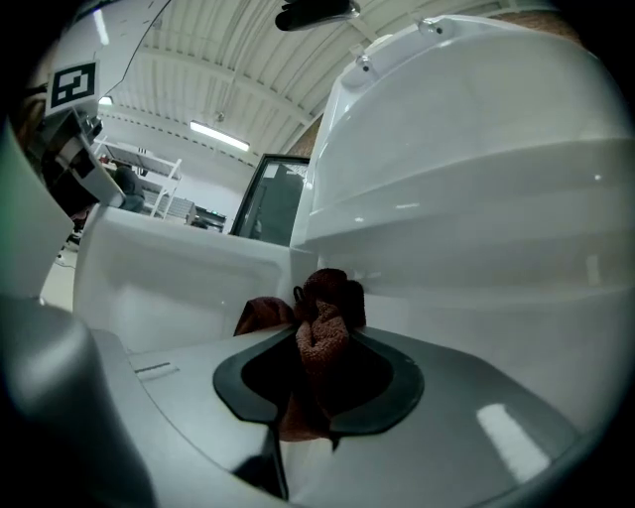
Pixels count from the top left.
Q1. How far does the spot at (261, 136) sit from the cloth at (322, 342), in m? A rough figure will do. Number only.
A1. 3.6

Q2. Estimate the distance between the camera and the spot at (231, 179). Report lengths in m. A rough figure will do. Number only.
A2. 3.2

Q3. is the cloth at (322, 342) behind the spot at (375, 320) depth-wise
(Y/N)
A3. N

Q4. Tell me the distance from the viewpoint to the spot at (261, 136). Report lengths in m. A rough figure will do. Number only.
A4. 2.5

